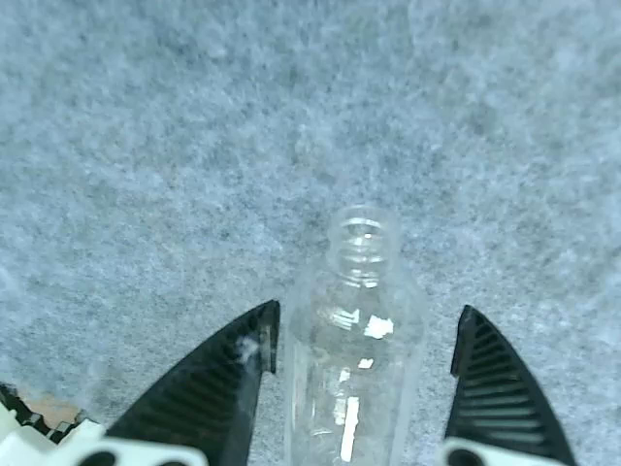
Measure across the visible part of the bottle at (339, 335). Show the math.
True size ~ 4.7 cm
Endpoints: (285, 335), (423, 335)
Apparent size = 423 - 285 = 138 px
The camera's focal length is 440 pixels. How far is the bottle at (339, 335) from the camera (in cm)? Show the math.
Depth = focal length * true size / apparent size = 440 * 4.7 / 138 = 15.0 cm
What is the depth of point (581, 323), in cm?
13.8
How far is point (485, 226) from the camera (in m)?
0.127
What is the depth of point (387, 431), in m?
0.165
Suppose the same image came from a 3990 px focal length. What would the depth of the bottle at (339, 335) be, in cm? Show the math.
Depth = focal length * true size / apparent size = 3990 * 4.7 / 138 = 135.9 cm
